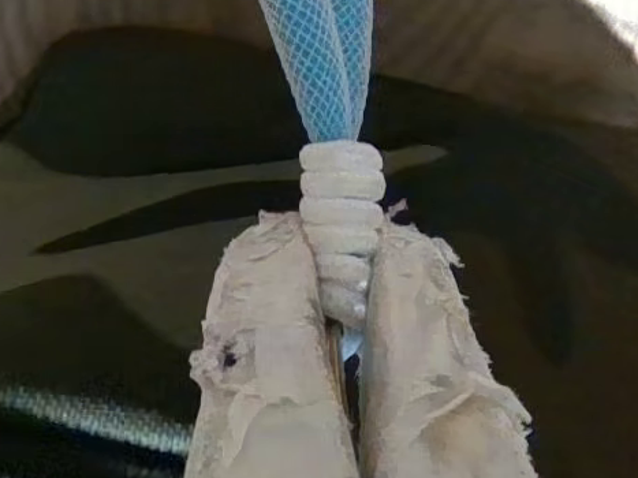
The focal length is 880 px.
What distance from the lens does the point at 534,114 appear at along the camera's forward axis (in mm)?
274

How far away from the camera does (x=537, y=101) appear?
281 millimetres

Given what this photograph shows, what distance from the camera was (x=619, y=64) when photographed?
0.274 metres

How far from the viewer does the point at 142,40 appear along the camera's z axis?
0.260 m

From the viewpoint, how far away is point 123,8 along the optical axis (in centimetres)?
26.2

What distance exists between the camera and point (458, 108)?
0.840 feet

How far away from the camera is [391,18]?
263 millimetres
